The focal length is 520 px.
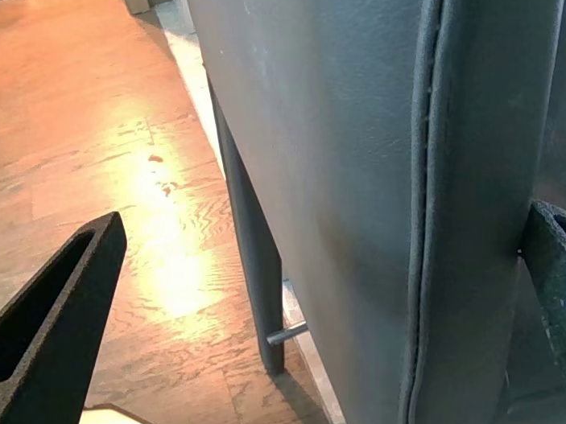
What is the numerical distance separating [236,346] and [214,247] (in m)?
0.235

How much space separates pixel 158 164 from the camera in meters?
1.205

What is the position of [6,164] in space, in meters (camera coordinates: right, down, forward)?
(-0.690, -0.118, 1.275)

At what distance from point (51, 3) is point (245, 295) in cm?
158.0

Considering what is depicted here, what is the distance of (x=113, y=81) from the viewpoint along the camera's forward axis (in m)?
1.483

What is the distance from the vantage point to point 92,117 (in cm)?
137.4

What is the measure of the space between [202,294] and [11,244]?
0.464m

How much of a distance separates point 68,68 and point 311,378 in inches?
49.56

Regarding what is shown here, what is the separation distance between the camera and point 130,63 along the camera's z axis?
153.6 cm

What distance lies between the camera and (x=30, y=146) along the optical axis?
51.82 inches

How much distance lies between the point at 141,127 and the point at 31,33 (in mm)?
784

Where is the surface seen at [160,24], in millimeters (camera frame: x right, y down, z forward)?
(-397, -605, 1688)

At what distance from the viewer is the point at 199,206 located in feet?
3.556

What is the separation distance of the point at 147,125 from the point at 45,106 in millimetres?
347

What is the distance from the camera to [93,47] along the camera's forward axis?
1.642 meters

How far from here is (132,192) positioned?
1146mm

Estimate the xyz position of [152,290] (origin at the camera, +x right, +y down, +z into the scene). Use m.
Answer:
(-0.243, 0.148, 0.946)

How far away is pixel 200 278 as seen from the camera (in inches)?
37.57
